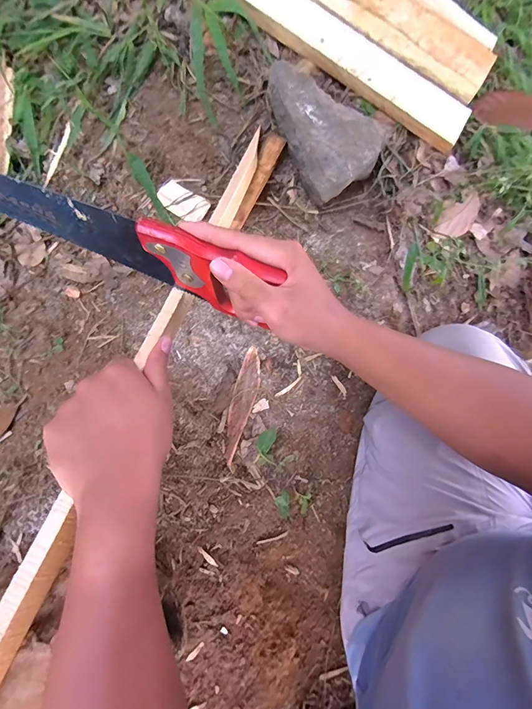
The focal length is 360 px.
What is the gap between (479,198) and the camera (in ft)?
1.90

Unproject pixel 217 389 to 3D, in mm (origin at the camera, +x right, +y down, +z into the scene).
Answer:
(-65, 46, 484)

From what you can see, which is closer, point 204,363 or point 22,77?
point 204,363

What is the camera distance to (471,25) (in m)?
0.48

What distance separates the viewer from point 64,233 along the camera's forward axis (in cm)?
35.0

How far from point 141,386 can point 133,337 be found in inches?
7.64

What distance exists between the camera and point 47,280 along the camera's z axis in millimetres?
524

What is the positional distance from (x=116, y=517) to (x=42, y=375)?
0.30 metres

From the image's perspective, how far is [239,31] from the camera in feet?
1.69

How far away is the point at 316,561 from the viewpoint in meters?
0.53

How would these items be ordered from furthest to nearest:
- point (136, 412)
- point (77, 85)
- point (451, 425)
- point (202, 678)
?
point (77, 85), point (202, 678), point (451, 425), point (136, 412)

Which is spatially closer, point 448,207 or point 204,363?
point 204,363

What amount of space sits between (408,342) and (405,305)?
0.820 feet

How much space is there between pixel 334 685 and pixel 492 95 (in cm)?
88.8

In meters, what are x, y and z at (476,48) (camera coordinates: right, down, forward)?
(0.281, -0.409, 0.482)

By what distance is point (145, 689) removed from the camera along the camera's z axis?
23.7 cm

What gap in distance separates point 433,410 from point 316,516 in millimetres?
281

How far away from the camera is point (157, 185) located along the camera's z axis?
51.6 cm

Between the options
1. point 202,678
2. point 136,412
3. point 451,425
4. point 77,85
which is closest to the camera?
point 136,412

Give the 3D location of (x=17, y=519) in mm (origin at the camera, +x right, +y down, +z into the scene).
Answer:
(-301, 200, 435)

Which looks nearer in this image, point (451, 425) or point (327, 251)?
point (451, 425)

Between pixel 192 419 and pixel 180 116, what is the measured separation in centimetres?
42.3

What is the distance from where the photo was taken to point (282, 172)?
0.53 metres
